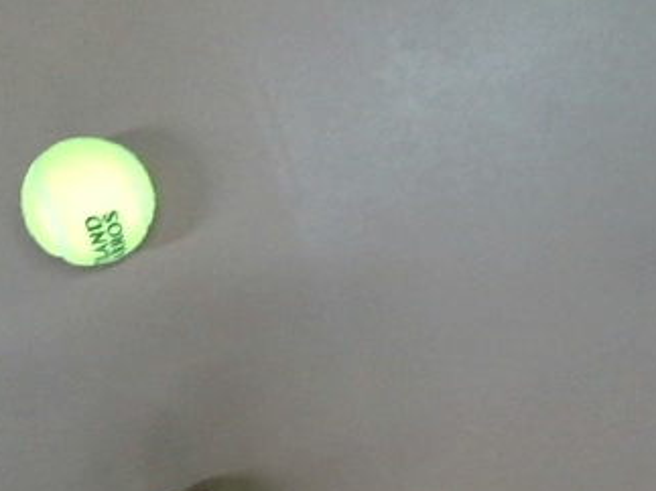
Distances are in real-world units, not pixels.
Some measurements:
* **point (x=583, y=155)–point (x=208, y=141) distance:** 213 mm
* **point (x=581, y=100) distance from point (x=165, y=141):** 235 mm
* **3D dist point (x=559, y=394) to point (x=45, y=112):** 339 mm
